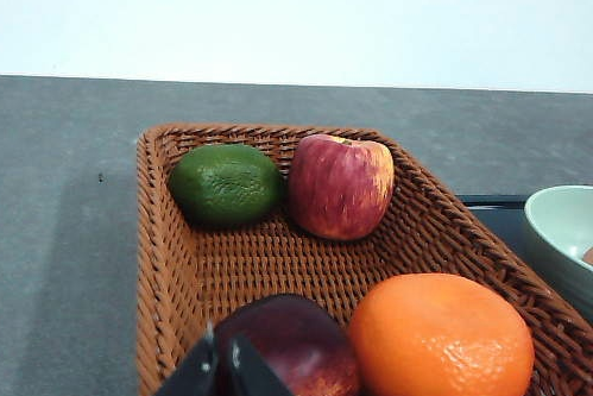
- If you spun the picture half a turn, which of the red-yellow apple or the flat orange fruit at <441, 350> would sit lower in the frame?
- the red-yellow apple
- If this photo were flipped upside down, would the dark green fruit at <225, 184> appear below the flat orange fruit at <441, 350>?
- yes
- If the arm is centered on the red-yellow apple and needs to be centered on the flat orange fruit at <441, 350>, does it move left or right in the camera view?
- right
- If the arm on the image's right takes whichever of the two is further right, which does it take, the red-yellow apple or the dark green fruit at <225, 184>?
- the red-yellow apple
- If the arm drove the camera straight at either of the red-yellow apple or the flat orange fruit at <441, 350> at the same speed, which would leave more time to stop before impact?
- the red-yellow apple
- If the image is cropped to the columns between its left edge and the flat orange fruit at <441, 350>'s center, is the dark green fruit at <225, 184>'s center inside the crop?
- yes
